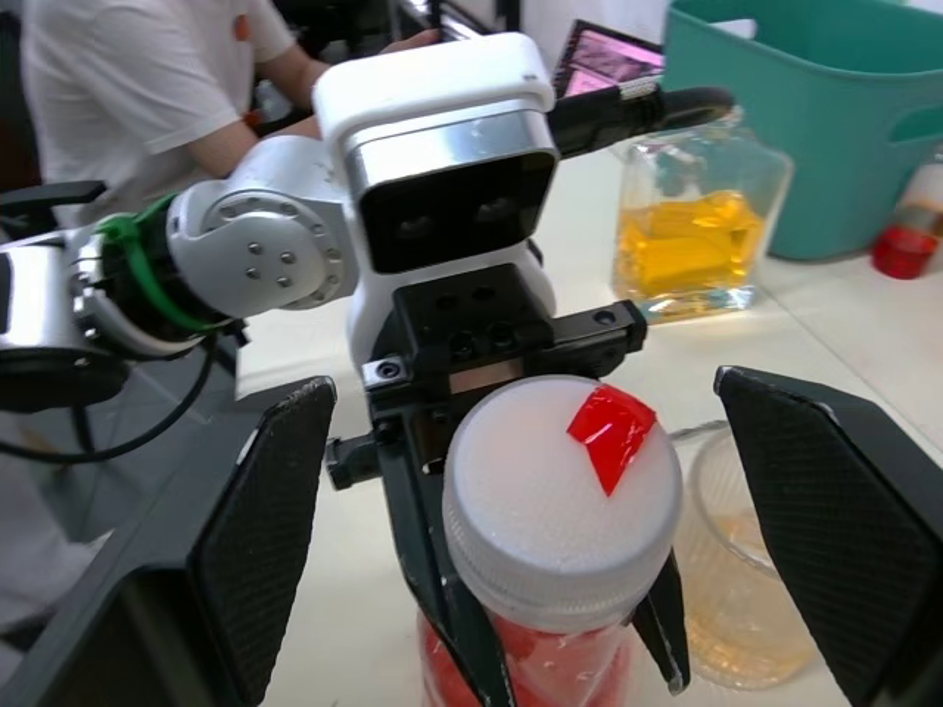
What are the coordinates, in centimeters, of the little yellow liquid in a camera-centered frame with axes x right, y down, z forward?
(14.7, -6.4, 39.9)
